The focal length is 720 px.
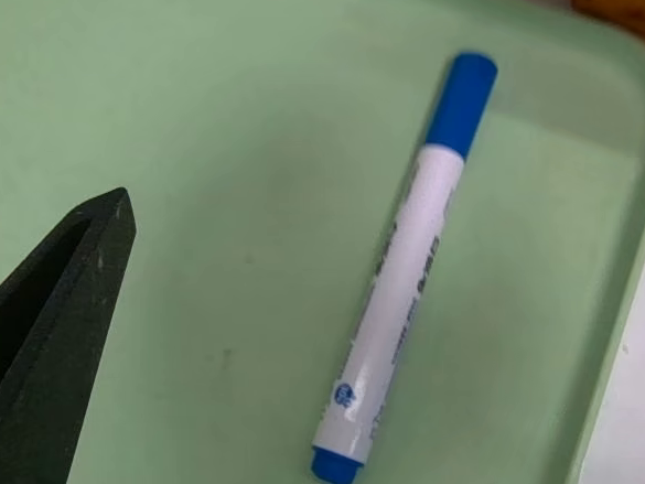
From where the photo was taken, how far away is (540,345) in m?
0.229

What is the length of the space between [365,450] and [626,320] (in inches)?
3.86

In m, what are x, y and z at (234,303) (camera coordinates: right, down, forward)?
(-0.029, 0.020, 0.238)

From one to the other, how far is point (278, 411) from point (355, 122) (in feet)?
0.344

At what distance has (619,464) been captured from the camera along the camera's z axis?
21.7cm

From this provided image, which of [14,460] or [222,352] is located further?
[222,352]

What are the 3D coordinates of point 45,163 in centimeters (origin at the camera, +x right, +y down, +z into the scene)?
(-9.8, -2.8, 25.7)

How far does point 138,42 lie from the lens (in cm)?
27.2

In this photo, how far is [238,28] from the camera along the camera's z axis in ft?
0.893

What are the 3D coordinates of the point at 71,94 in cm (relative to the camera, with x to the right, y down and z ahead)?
(-9.2, -5.4, 26.5)

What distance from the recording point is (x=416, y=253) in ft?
0.746

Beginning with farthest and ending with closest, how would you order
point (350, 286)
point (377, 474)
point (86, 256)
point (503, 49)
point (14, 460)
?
point (503, 49) > point (350, 286) > point (377, 474) > point (86, 256) > point (14, 460)

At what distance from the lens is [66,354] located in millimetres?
99

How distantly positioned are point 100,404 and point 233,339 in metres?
0.046

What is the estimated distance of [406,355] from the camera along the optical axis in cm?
23.1

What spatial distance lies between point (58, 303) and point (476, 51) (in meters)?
0.208

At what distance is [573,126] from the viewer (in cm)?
25.5

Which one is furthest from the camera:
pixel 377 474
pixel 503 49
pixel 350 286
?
pixel 503 49

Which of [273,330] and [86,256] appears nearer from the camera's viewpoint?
[86,256]

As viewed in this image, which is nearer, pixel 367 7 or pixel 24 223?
pixel 24 223

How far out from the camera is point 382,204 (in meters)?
0.248

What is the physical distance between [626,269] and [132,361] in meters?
0.161

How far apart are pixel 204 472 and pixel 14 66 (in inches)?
6.48
